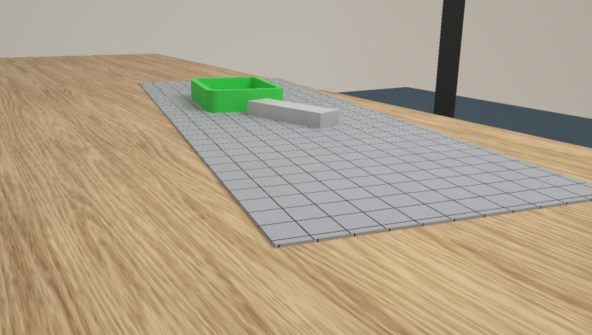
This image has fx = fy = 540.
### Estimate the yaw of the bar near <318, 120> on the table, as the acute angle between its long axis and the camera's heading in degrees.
48

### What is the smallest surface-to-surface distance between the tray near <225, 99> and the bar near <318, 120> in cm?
0.6

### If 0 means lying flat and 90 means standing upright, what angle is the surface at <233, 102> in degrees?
90

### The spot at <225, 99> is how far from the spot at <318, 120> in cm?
13.5

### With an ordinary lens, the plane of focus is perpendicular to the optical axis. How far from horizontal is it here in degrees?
74

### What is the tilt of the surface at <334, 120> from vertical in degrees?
0

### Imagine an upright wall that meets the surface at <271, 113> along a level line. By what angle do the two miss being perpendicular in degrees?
90

